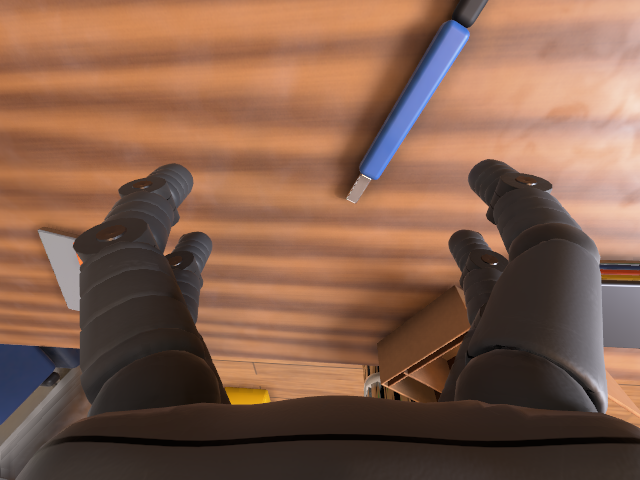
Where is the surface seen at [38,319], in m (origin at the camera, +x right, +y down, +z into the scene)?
(-0.448, 0.126, 0.436)

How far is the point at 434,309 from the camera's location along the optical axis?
0.33 meters

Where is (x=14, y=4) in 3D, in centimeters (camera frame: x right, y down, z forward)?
(-23.9, -18.4, 21.4)

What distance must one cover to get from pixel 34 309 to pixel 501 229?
611 millimetres

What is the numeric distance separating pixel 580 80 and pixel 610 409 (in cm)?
228.1

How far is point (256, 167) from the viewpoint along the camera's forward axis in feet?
0.87

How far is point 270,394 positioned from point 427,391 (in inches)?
68.91

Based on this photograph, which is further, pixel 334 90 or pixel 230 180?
pixel 230 180

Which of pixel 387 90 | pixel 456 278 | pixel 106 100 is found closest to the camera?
pixel 387 90

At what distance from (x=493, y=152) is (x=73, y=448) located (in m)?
0.29

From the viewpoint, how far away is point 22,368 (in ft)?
3.59

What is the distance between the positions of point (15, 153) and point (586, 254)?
445mm

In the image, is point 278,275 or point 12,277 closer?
point 278,275

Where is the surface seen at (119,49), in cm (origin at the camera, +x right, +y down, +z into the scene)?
(-16.4, -15.5, 22.3)

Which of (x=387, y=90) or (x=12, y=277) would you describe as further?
(x=12, y=277)

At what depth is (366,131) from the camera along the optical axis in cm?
23.9

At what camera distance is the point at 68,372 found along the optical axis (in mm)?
1761

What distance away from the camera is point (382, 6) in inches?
7.62

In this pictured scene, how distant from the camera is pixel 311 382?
1.71 m

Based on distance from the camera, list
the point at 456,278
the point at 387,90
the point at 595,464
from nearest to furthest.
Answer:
the point at 595,464, the point at 387,90, the point at 456,278

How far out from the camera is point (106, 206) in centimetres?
30.7

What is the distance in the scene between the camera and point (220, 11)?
204 mm

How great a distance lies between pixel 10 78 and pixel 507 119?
431mm
